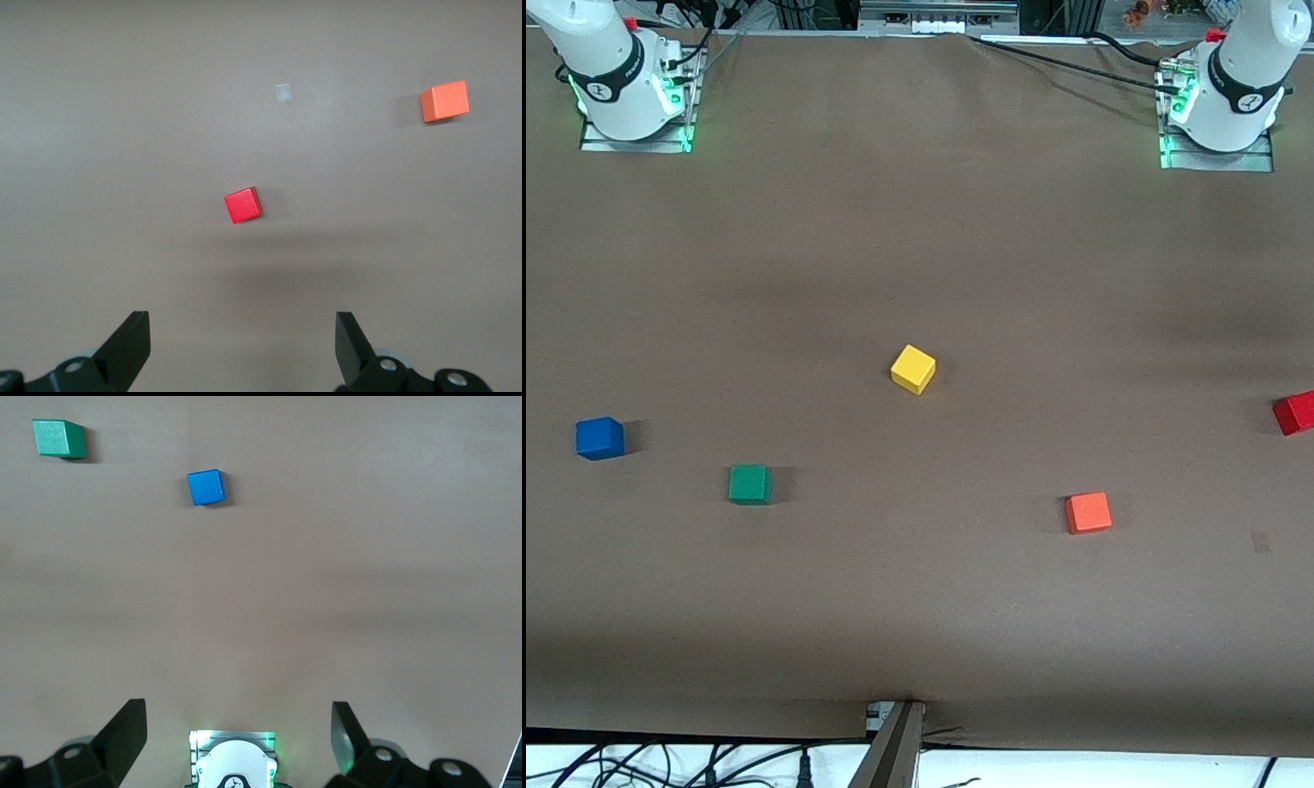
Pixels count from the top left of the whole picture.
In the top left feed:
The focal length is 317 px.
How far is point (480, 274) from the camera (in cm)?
54.2
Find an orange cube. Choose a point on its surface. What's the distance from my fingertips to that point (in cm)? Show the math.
Where the fingertips would meet: at (244, 319), depth ≈ 16.4 cm
Orange cube: at (444, 102), depth ≈ 47.9 cm
Forward = object depth - fingertip depth = 47.9 - 16.4 = 31.5 cm
Right of the fingertips ≈ 28.7 cm
Down from the fingertips ≈ -21.1 cm
Distance = sqrt(forward^2 + right^2 + down^2) = sqrt(31.5^2 + 28.7^2 + (-21.1)^2) = 47.6 cm
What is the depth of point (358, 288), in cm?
56.8
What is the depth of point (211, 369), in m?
0.618
